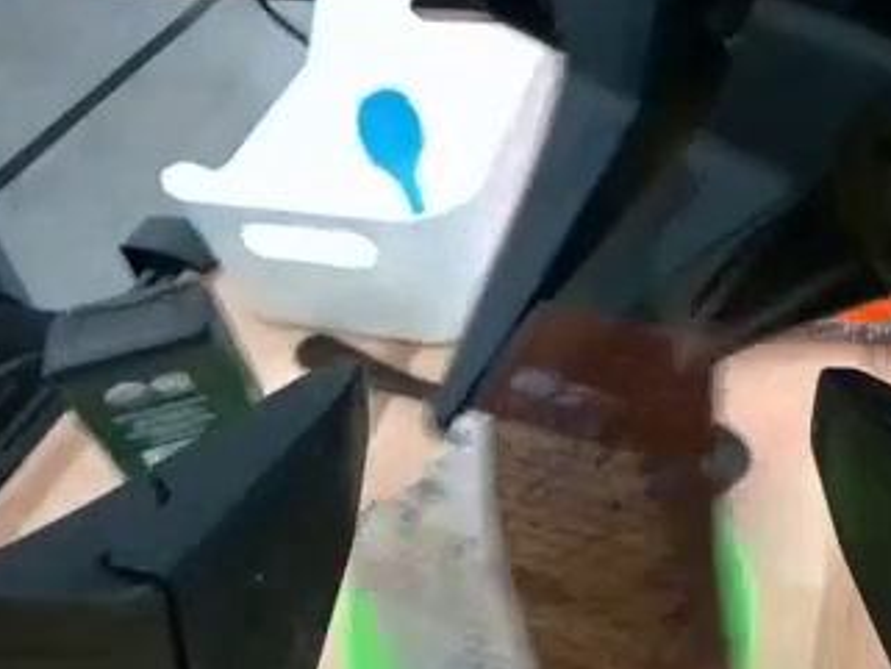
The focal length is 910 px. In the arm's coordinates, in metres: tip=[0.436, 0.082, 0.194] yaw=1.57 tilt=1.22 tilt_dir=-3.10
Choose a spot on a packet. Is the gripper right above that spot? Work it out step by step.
Packet: at (600, 523)
Going straight down, the gripper lands at: (604, 479)
Error right in the image ≈ -0.001 m
Error up in the image ≈ -0.003 m
Image right, in the arm's axes = (cos(yaw), sin(yaw)) = (cos(1.57), sin(1.57)) = (0.001, 1.000)
Image up, in the arm's axes = (-sin(yaw), cos(yaw)) = (-1.000, 0.001)
Move = error right × image right + error up × image up = -0.001 × (0.001, 1.000) + (-0.003) × (-1.000, 0.001) = (0.003, -0.001) m
Target = tip + move = (0.436, 0.082) + (0.003, -0.001) = (0.439, 0.081) m
Length of the move = √(0.003² + (-0.001)²) = 0.003 m
Lined up (within 0.02 m)? 0.003 < 0.02, so yes
